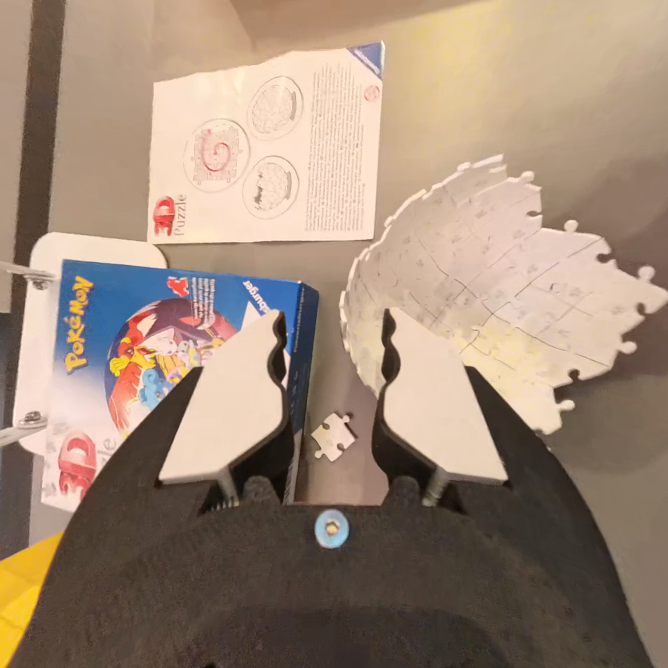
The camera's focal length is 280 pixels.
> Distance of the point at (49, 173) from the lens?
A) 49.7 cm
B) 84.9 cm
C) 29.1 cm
C
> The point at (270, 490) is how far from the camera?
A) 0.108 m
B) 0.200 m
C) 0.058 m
C
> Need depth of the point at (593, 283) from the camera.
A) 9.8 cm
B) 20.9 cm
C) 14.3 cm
C
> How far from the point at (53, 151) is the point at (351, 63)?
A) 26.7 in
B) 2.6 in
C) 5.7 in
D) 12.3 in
D
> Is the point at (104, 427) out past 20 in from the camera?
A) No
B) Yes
A
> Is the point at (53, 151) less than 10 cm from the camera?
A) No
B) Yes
A
